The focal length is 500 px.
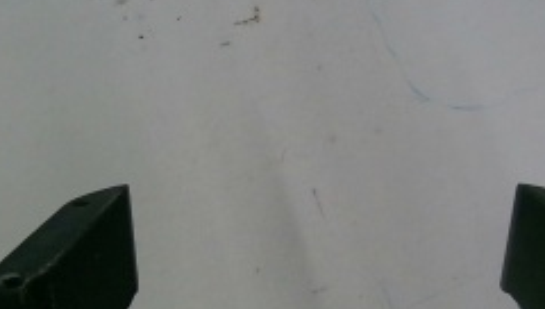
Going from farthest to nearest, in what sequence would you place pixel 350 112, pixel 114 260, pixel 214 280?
pixel 350 112 → pixel 214 280 → pixel 114 260

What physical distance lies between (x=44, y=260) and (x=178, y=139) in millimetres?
167

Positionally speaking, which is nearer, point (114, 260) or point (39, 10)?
point (114, 260)

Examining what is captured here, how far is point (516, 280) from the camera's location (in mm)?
96

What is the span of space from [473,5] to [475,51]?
0.025m

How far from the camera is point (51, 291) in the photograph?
6.7cm

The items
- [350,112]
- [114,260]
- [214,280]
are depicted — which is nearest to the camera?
[114,260]

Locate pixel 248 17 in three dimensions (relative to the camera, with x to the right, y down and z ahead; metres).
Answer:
(-0.012, -0.068, 0.250)

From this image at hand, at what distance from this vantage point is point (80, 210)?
0.286 feet

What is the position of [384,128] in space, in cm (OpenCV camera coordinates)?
(5.4, -1.2, 23.8)

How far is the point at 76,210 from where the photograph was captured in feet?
0.286

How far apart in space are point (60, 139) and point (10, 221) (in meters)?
0.043

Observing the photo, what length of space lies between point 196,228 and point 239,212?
0.069ft

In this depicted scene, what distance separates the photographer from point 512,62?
0.247 metres

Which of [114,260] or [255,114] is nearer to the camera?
[114,260]

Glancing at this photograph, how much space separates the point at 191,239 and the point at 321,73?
0.101m

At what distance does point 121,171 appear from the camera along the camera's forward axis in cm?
23.0

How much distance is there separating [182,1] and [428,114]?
0.437 feet

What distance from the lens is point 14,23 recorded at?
24.6 centimetres

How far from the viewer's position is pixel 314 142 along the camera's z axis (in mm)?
235

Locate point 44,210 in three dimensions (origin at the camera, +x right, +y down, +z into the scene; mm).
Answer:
(-105, 26, 225)

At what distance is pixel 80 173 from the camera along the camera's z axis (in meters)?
0.229
